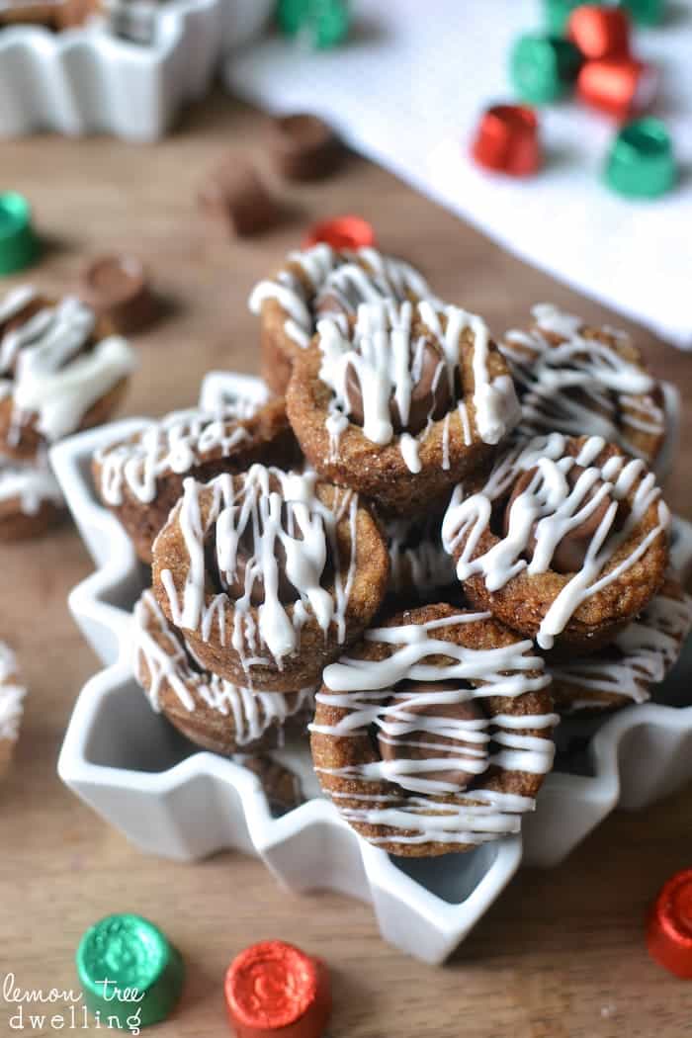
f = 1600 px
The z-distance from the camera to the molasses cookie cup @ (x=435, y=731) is 29 cm.
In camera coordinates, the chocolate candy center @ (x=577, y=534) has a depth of 29 cm.
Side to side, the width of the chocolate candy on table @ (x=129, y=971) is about 2 cm.
